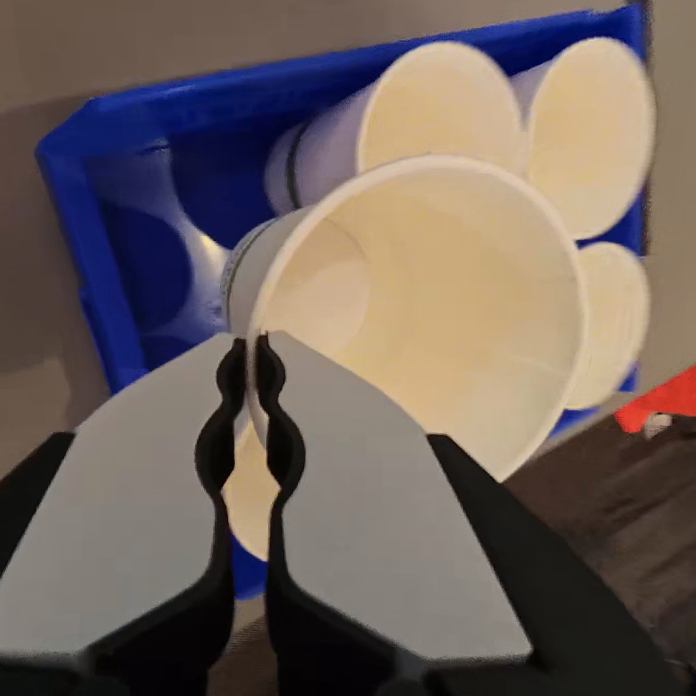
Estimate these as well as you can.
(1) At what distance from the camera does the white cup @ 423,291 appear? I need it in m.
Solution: 0.169
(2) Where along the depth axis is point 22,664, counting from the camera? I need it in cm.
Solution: 5.5
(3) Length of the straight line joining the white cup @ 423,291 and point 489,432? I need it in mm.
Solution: 42
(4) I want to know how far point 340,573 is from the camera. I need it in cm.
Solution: 7.1
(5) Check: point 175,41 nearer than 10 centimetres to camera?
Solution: no
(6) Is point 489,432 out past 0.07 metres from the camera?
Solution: yes
